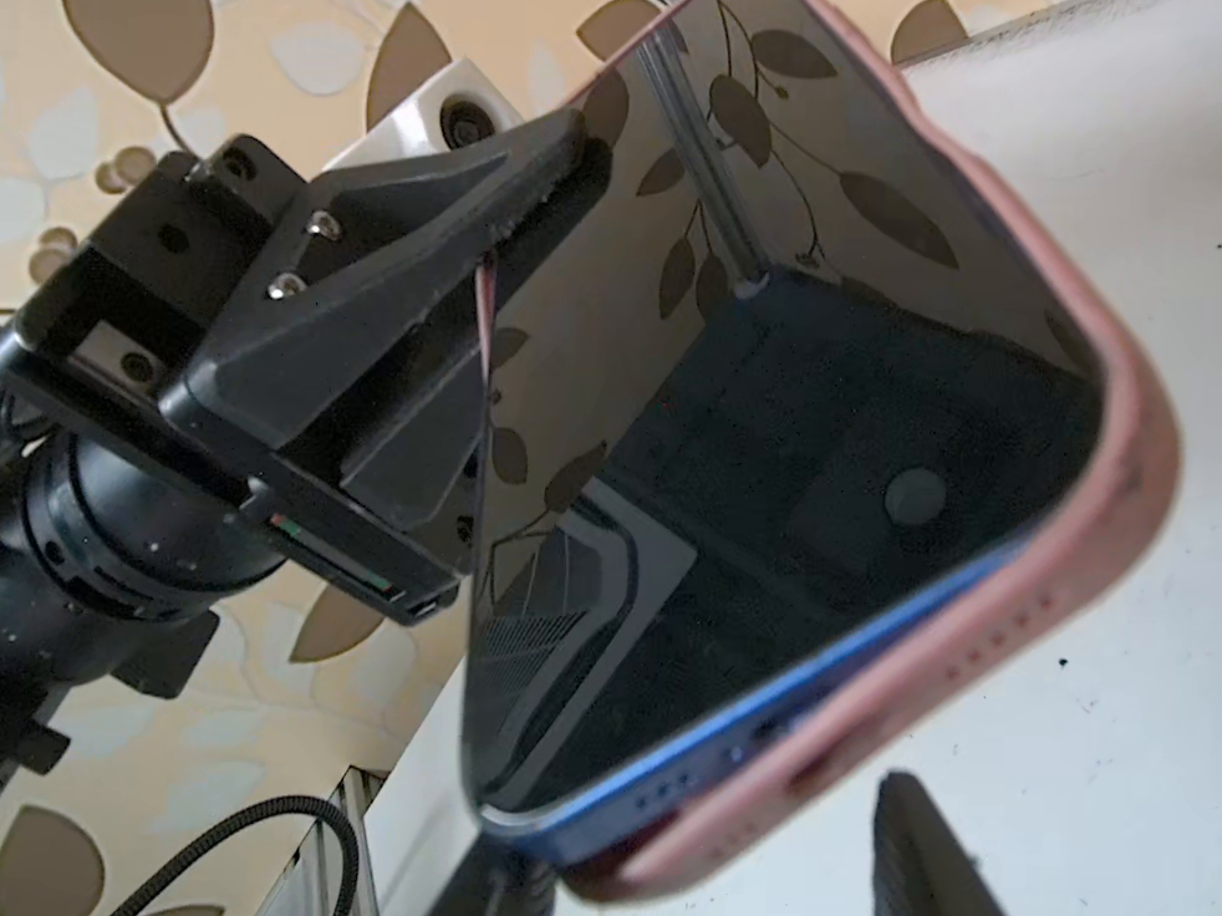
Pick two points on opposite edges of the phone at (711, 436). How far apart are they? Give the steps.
Physical size ≈ 7.0 cm
Edges: (472, 625), (1013, 198)
Size in the image = √((1013 − 472)² + (625 − 198)²) = 689 px
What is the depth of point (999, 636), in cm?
6.1
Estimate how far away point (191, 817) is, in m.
0.677
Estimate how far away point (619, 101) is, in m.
0.161
